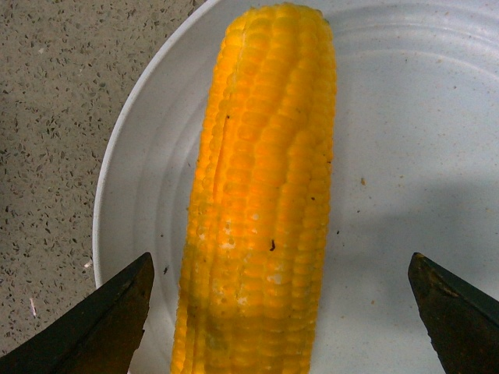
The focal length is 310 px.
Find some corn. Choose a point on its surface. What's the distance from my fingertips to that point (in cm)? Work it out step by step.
Where the fingertips would meet: pixel (274, 260), depth ~ 10.0 cm
Corn: pixel (253, 260), depth ~ 8.9 cm
Ahead = object depth - fingertip depth = 8.9 - 10.0 = -1.1 cm
Right of the fingertips ~ -0.7 cm
Down from the fingertips ~ -0.3 cm
Total distance = sqrt(ahead**2 + right**2 + down**2) = sqrt((-1.1)**2 + (-0.7)**2 + (-0.3)**2) = 1.3 cm
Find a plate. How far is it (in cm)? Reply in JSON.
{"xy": [415, 188], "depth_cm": 12.5}
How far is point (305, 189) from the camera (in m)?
0.091
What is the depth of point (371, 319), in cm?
13.1
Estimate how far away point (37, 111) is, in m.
0.154
